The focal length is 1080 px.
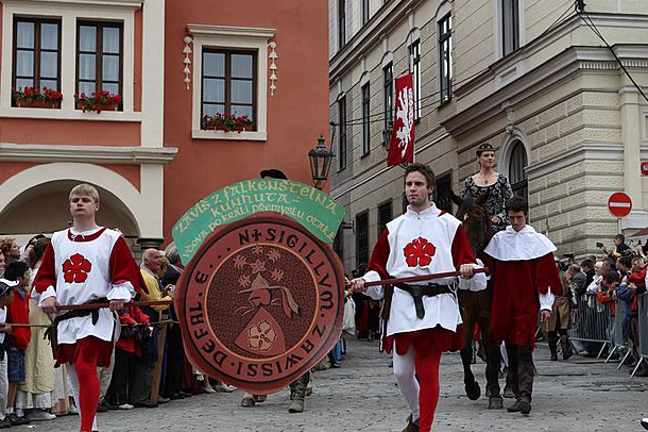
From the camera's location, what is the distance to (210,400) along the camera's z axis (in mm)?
13225

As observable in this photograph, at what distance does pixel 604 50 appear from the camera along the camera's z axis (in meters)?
22.9

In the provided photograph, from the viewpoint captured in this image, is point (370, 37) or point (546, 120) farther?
point (370, 37)

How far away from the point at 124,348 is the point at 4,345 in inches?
67.0

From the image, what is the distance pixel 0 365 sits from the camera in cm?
1082

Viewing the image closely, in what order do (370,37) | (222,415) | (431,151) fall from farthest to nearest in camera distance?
(370,37) → (431,151) → (222,415)

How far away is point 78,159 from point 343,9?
2466 cm

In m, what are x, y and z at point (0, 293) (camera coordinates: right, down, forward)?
(-3.25, 0.77, 10.88)

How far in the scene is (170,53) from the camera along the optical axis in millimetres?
22130

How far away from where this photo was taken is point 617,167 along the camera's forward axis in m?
22.8

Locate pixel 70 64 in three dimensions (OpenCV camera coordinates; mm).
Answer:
(-4909, -2932, 21017)

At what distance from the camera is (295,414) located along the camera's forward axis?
11060 millimetres

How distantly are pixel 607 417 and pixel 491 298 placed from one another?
1792 mm

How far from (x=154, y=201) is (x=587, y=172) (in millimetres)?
9021

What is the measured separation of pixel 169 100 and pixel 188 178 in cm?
162

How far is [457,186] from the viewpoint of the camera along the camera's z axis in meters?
30.2

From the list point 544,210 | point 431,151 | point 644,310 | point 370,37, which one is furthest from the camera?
point 370,37

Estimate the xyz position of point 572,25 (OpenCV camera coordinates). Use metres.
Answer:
(5.36, -4.12, 23.36)

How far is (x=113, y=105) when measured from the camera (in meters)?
21.1

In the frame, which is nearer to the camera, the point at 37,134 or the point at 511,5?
the point at 37,134

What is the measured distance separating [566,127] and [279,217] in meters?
16.6

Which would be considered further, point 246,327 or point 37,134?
point 37,134

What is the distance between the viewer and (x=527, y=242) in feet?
35.3
